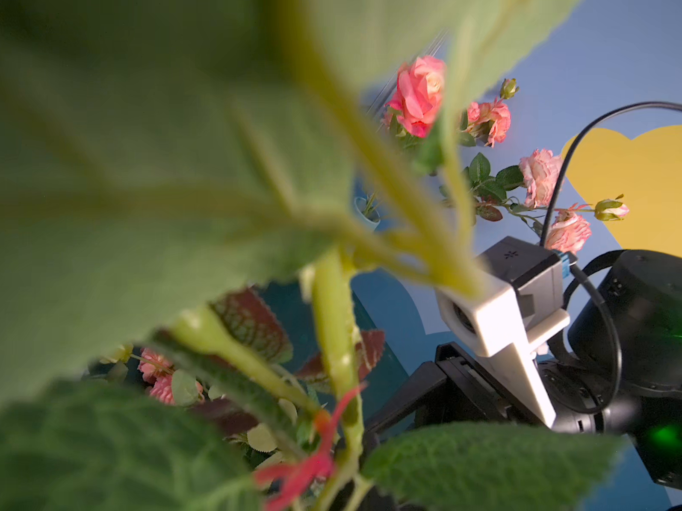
(1) Estimate how far from the lens the spot at (670, 229) is.
Solution: 44.4 cm
(2) Camera distance of the spot at (539, 165)?
Solution: 37.6 cm
(3) whats closer to the camera the spot at (525, 146) or the spot at (559, 284)
Solution: the spot at (559, 284)
(4) what is distance of the spot at (661, 295) to the camera
Solution: 14.3 cm
(5) How far is the spot at (643, 174) from where the picture was taken?
Solution: 45.8 cm
(6) What's the 3D distance the spot at (478, 342) to the spot at (661, 295)?
Solution: 11.7 cm
(7) How far is the spot at (478, 342) from me, looking through this camera?
Solution: 11.5 cm
